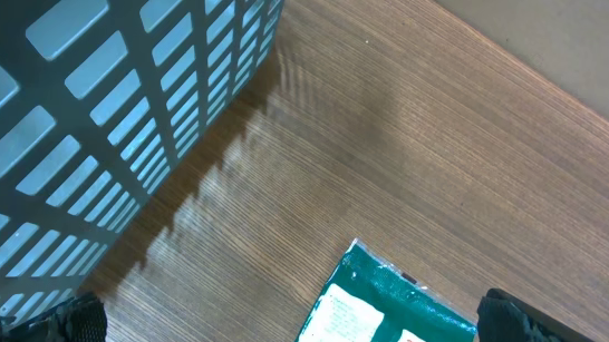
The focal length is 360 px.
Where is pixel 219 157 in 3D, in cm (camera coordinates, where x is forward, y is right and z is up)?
(34.4, -8.2, 1.3)

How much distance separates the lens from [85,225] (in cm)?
19.6

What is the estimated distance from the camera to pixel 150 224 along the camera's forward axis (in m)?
0.313

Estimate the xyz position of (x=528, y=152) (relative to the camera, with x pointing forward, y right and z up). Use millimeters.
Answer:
(401, 244, 21)

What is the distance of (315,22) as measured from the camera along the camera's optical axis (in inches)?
16.40

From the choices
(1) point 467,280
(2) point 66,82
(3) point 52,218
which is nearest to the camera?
(2) point 66,82

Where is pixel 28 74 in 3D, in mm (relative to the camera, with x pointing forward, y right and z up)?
(102, -79, 28)

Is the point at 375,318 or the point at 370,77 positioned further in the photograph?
the point at 370,77

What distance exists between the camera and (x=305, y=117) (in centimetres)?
37.3

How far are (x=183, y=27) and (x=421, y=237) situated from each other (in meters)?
0.279

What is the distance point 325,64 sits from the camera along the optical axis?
15.71 inches

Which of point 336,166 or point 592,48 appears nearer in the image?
point 336,166

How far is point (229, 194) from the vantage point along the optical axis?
0.333 meters

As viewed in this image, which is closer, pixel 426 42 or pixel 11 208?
pixel 11 208

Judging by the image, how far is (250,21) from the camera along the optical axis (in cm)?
24.0

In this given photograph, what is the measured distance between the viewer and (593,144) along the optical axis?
0.419 meters

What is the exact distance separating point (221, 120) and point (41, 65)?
0.832 ft

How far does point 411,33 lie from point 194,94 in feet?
0.995

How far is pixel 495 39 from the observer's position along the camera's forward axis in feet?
1.472

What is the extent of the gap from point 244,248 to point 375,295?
121mm

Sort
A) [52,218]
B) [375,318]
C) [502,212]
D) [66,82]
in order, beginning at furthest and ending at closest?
[502,212], [375,318], [52,218], [66,82]

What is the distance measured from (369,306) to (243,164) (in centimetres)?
17.2

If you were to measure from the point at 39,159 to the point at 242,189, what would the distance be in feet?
0.702
